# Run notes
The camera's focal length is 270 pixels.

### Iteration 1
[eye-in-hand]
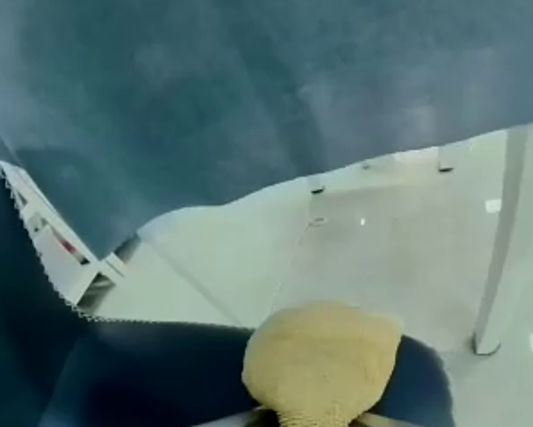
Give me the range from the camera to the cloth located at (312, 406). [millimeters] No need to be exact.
80
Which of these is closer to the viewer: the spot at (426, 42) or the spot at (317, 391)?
spot at (317, 391)
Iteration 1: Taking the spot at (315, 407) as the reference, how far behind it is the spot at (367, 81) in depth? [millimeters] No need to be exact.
87

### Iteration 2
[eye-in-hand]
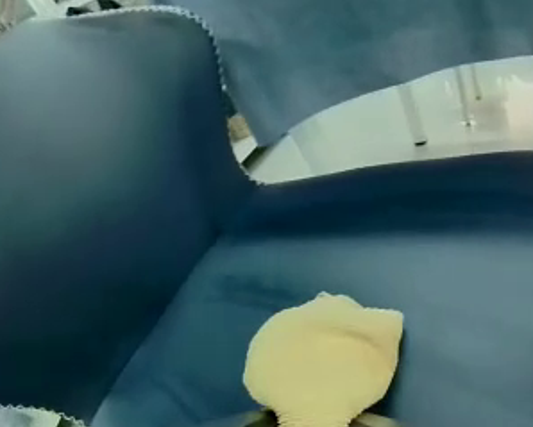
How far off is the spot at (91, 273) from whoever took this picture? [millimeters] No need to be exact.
256

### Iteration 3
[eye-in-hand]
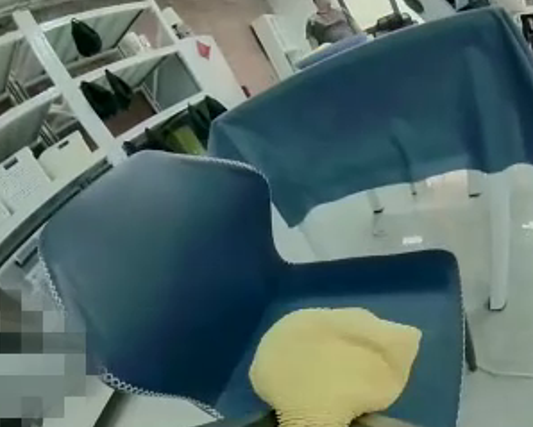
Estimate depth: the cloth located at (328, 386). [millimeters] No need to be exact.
84
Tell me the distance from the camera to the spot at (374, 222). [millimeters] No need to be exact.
1371
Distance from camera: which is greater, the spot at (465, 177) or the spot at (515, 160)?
spot at (465, 177)
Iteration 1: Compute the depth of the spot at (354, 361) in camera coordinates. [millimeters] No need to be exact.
92
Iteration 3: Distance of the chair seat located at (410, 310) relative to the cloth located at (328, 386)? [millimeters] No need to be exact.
358
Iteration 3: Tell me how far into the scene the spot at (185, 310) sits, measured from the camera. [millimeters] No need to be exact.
427
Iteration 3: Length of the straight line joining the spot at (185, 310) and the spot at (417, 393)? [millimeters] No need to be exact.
377
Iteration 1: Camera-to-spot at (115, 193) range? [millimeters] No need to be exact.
324
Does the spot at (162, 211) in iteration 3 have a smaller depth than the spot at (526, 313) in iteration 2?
no
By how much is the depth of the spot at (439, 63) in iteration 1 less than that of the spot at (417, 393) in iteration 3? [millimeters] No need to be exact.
112
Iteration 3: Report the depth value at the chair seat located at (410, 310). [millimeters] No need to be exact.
366
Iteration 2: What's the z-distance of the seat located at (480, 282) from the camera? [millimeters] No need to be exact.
115
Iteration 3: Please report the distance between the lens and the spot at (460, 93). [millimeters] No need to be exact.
393
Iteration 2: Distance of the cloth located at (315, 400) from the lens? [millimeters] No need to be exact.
78
